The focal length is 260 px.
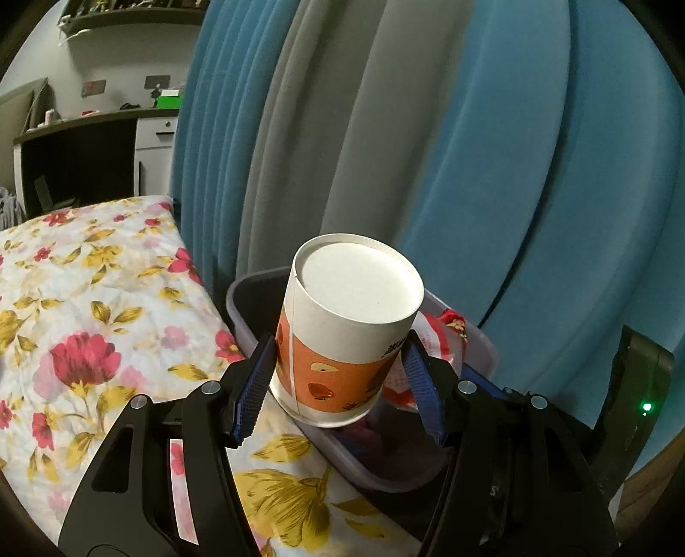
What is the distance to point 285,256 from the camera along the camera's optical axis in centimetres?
43.7

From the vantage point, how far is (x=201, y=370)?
18.8 centimetres

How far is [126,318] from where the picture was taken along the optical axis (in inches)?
7.58

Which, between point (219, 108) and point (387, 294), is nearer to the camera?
point (387, 294)

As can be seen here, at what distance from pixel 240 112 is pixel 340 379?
475 mm

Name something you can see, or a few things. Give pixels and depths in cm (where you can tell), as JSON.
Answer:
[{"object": "paper cup", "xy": [349, 330], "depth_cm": 8.6}, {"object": "flowered bedspread", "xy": [86, 334]}, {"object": "grey plastic bin", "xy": [484, 343], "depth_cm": 27.3}, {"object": "dark desk", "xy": [86, 124]}]

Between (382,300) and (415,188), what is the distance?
27.3cm

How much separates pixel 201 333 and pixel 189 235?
0.79 meters

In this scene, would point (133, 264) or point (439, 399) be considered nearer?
point (439, 399)

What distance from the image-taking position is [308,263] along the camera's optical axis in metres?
0.10

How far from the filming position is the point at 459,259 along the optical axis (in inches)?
11.44

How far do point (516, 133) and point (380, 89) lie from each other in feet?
0.55

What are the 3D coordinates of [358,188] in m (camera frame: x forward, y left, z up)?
(0.328, -0.025, 0.111)

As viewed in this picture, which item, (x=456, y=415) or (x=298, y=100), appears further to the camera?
(x=298, y=100)

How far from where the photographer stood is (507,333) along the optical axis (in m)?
0.25

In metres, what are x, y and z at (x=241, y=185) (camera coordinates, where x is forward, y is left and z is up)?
(0.451, 0.187, 0.167)

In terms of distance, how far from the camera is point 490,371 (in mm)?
235

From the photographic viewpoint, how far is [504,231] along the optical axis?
0.792 ft
